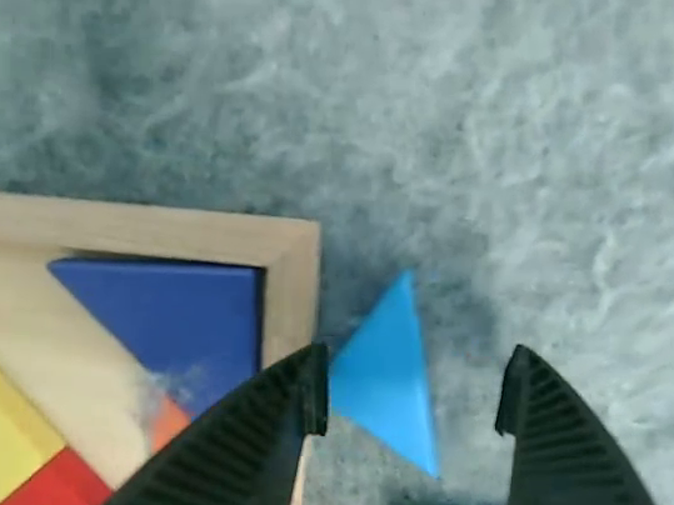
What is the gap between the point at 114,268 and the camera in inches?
5.06

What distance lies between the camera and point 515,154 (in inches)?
4.71

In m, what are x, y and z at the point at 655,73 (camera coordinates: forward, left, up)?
(0.113, -0.065, 0.037)

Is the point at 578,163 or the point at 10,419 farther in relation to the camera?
the point at 10,419

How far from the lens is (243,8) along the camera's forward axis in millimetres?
124

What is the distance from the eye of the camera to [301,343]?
12.8cm

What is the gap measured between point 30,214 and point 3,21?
0.045 meters

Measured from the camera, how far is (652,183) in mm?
116

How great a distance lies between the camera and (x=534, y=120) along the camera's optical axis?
118 mm

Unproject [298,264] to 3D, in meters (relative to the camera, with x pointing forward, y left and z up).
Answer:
(0.123, 0.008, -0.003)

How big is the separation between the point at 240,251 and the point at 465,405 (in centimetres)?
6.3

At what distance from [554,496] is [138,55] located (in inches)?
4.72

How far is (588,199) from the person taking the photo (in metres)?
0.119

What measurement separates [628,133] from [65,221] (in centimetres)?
12.3

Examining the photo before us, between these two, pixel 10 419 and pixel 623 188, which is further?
pixel 10 419

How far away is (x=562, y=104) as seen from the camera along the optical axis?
11.6 cm

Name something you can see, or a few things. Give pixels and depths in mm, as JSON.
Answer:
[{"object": "light blue triangle", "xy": [383, 376], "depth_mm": 124}, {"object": "square wooden tray", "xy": [290, 288], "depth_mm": 125}, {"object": "counter", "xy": [550, 143], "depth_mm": 118}]
